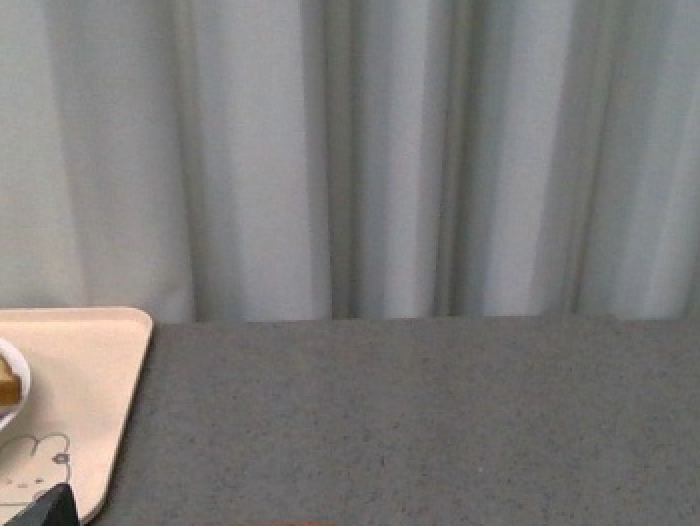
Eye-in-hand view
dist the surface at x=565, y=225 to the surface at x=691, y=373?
162mm

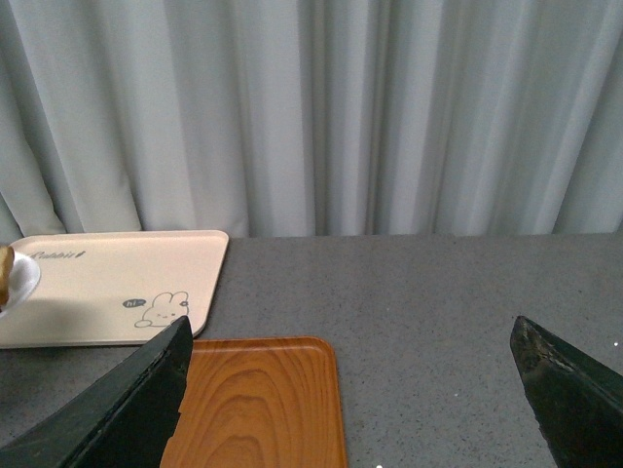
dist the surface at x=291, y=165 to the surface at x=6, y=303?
421mm

